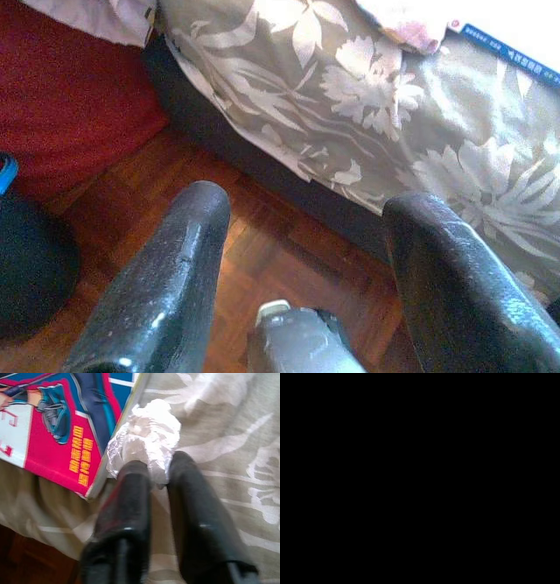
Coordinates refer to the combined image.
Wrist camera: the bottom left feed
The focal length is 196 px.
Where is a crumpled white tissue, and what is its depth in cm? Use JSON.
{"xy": [143, 438], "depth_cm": 10.6}
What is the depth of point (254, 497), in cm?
10.8
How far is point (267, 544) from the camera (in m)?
0.107
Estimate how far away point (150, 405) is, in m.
0.113
